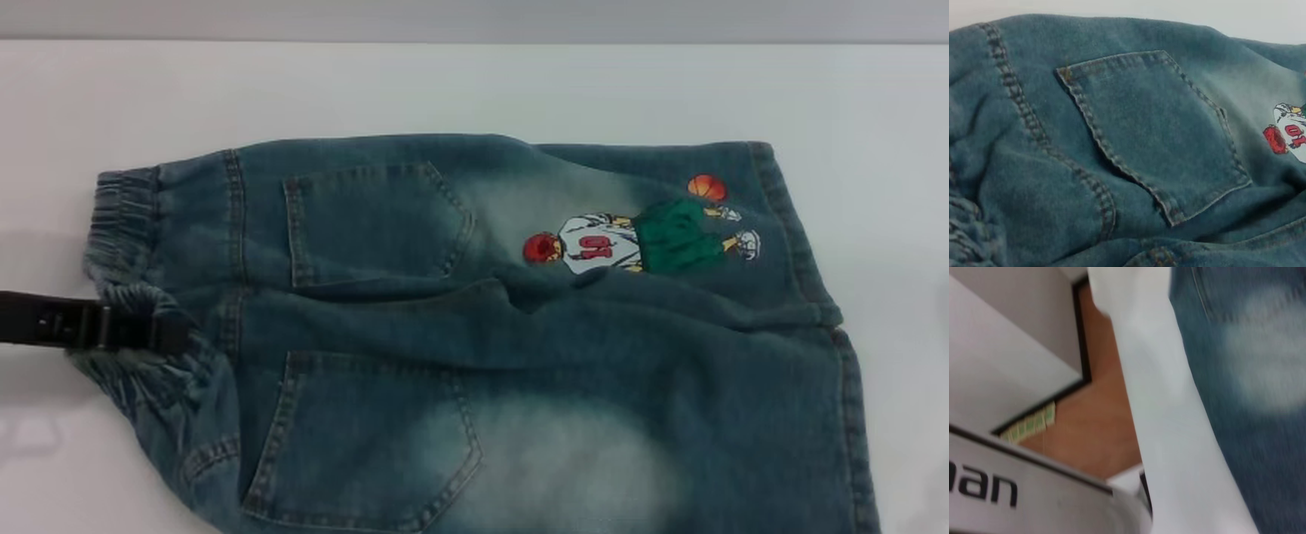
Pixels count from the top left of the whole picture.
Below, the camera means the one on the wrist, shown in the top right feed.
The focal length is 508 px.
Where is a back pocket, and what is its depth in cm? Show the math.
Pixel: (1152, 131)
Opposite edges: (1117, 55), (1208, 208)
Apparent size = √((1208 - 1117)² + (208 - 55)²) = 178 px
Physical size ≈ 11.6 cm
Distance = focal length × physical size / apparent size = 508 × 11.6 / 178 = 33.1 cm
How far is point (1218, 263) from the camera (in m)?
0.245
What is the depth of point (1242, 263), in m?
0.254
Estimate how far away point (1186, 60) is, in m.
0.387
